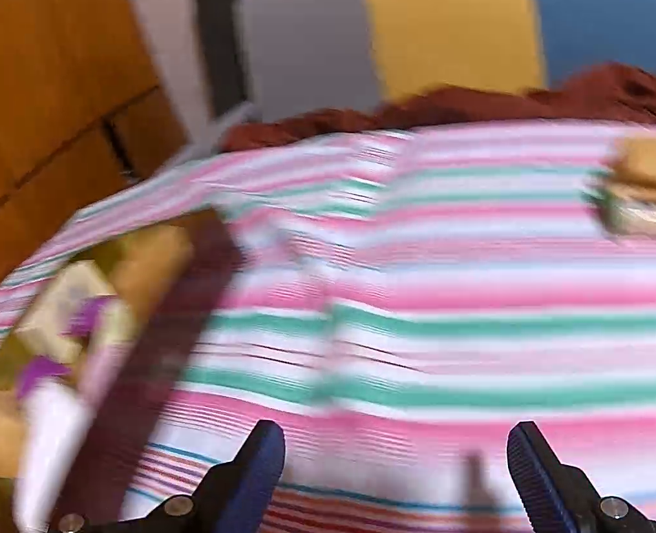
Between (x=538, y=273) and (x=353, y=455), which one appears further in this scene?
(x=538, y=273)

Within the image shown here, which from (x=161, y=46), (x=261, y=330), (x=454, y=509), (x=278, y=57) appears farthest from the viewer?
(x=161, y=46)

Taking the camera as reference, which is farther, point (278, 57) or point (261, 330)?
point (278, 57)

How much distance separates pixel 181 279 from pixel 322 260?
3.71 inches

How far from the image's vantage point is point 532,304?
0.19 meters

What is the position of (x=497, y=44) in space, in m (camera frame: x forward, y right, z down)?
(0.744, 0.352, -0.518)

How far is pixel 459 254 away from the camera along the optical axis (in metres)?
0.24

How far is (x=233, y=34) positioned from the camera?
1021 mm

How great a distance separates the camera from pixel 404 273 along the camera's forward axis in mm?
238

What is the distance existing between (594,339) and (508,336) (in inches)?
1.77

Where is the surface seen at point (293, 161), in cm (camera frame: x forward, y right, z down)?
(45.4, -4.3, -12.3)

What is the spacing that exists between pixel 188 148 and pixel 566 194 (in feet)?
2.63

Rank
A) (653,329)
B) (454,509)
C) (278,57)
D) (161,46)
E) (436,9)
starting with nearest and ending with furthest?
1. (454,509)
2. (653,329)
3. (436,9)
4. (278,57)
5. (161,46)

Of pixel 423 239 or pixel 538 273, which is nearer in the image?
pixel 538 273

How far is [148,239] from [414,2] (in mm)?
831

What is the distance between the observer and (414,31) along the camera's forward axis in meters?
0.80

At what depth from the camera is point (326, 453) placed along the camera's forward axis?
0.16m

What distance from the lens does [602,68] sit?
448 mm

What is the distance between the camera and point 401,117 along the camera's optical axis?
0.46 m

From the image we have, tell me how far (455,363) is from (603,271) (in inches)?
4.33

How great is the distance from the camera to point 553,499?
0.211 feet

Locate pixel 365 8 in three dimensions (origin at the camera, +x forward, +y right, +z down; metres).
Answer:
(0.814, 0.060, -0.626)

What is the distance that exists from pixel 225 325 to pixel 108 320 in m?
0.10
